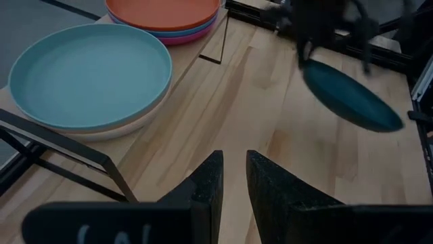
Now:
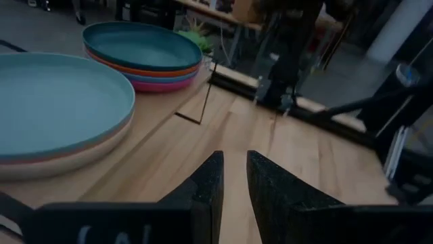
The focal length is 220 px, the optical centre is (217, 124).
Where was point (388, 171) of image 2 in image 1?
[415, 95]
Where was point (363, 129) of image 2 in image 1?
[398, 52]
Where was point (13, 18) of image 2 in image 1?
out of view
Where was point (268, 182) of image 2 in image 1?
on the gripper
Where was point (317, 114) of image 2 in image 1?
[343, 39]
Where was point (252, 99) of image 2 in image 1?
[272, 30]
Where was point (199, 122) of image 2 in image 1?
[220, 61]
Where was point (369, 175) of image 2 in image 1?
[392, 102]
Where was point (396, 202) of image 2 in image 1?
[416, 126]
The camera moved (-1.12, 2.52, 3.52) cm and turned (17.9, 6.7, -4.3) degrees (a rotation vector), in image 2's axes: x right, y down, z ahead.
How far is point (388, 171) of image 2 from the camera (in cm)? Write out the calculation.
In image 1: (415, 95)
Lens distortion: small
With the camera's turn undone = (415, 95) rotated by (-17.9, -6.7, 4.3) degrees = (375, 177)
Disparity in x = 375 - 388 = -13 px
Pixels from centre = 375 - 217 = 158 px
Depth = (focal length · move right - pixels from centre · move ahead) / disparity = (220 · (-1.12) - 158 · 3.52) / (-13) = (-246.4 - 556.16) / (-13) = -802.56 / (-13) = 61.7 cm
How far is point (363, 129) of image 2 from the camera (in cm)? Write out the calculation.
In image 1: (398, 52)
Lens distortion: small
With the camera's turn undone = (398, 52) rotated by (-17.9, -6.7, 4.3) degrees = (354, 137)
Disparity in x = 354 - 363 = -9 px, too small to triangulate
Estimated depth ≈ 77.7 cm
